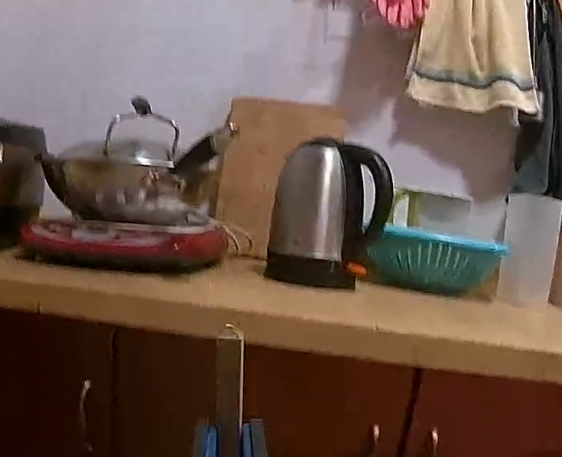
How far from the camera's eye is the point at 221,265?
871 millimetres

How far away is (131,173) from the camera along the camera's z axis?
28.82 inches

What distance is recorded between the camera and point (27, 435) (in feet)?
1.888

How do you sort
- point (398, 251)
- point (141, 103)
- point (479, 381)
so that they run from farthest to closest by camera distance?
point (398, 251) → point (141, 103) → point (479, 381)

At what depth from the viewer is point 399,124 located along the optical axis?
3.609 ft

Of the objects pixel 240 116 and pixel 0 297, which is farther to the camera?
pixel 240 116

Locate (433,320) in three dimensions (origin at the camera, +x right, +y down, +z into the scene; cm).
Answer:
(20.1, 11.4, 62.1)

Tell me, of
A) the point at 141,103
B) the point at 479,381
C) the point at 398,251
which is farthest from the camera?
the point at 398,251

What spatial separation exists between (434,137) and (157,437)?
34.24 inches

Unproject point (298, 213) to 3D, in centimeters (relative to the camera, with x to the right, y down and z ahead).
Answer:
(2.7, -2.4, 76.7)

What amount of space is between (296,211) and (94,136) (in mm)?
627

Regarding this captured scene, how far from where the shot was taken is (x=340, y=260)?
29.58 inches

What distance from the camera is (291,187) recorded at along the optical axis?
2.558 feet

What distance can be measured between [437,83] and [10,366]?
0.972m

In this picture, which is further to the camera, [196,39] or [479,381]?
[196,39]

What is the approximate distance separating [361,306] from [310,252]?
13.2 centimetres

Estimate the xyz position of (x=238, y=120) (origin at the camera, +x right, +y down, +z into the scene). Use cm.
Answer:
(-8.9, -24.3, 109.2)

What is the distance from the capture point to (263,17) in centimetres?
111.1

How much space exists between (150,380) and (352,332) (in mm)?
247

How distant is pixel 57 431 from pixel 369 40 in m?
1.014

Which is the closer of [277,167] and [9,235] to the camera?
[9,235]

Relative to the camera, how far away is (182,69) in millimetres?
1122

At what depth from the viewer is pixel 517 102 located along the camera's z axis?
3.157 feet
